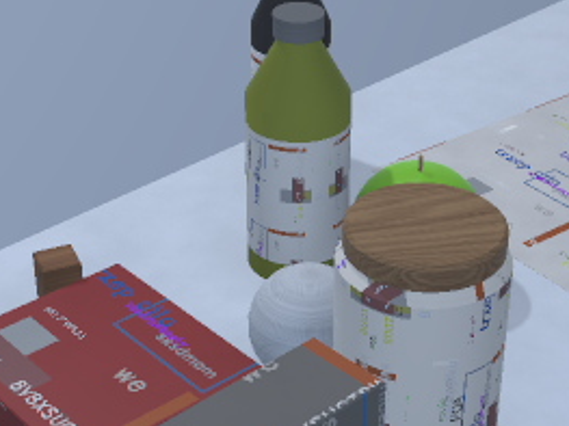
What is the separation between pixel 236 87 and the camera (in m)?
1.286

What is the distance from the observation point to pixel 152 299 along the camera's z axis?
30.56 inches

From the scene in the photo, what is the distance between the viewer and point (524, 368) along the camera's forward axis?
2.482ft

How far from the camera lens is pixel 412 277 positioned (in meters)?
0.604

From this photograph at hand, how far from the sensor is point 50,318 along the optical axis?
76.0 cm
